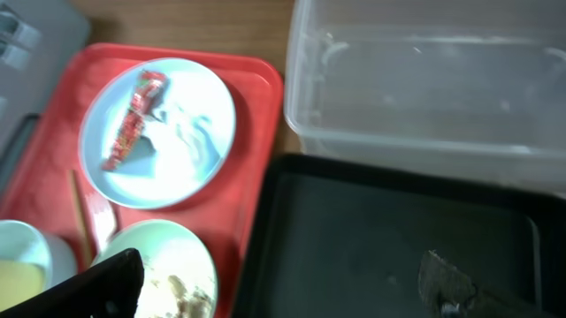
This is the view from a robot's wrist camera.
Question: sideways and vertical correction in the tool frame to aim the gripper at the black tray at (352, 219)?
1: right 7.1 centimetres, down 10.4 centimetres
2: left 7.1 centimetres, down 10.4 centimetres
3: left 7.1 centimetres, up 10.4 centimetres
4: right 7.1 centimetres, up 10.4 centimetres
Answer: 1

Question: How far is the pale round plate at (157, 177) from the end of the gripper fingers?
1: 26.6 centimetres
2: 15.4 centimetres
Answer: 1

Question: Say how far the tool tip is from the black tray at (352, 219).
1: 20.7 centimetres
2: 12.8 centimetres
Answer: 1

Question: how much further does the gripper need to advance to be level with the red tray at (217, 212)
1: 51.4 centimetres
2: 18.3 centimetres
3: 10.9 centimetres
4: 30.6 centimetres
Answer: 2

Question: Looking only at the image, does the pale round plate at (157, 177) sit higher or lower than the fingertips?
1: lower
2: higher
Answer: 2

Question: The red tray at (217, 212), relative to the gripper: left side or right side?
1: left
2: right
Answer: 1

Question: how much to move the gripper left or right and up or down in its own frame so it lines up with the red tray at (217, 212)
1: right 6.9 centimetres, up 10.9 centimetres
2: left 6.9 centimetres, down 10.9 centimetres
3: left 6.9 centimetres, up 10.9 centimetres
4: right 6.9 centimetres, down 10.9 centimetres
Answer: 2

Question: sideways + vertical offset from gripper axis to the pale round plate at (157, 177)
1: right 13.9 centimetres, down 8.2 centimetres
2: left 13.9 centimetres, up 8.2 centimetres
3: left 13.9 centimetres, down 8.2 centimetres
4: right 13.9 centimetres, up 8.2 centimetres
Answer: 3

